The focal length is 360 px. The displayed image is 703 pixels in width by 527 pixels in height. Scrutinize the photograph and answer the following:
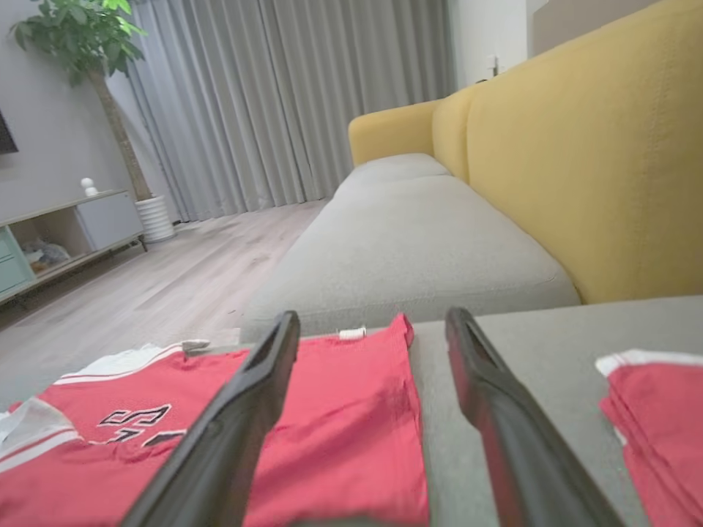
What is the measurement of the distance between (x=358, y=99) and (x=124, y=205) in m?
2.129

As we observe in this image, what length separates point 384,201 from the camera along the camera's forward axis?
1.099m

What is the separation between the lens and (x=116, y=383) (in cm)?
38.4

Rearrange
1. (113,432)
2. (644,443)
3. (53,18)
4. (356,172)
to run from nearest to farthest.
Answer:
(644,443)
(113,432)
(356,172)
(53,18)

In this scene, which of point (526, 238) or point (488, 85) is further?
point (488, 85)

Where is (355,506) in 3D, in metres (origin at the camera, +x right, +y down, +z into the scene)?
(0.002, 0.131, 0.184)

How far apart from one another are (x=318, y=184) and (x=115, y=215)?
1762 mm

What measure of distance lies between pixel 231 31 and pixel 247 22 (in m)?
0.159

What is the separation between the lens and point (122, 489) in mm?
230

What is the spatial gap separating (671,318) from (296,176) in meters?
3.569

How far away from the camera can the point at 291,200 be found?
375.1cm

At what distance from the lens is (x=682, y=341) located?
0.920 feet

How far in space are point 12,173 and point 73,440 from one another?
9.411 ft

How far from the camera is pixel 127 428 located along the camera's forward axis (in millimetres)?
300

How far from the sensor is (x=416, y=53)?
3222mm

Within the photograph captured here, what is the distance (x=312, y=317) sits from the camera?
1.848 ft

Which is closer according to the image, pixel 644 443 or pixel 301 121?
pixel 644 443

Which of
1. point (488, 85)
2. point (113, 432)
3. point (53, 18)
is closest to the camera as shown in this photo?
point (113, 432)

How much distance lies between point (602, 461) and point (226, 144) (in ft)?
12.787

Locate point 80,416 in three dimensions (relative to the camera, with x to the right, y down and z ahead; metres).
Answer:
(-0.256, 0.145, 0.335)

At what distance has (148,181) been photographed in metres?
3.337

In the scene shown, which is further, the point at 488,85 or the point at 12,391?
the point at 488,85

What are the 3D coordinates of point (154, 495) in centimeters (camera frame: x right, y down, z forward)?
(-3.1, 3.7, 5.5)
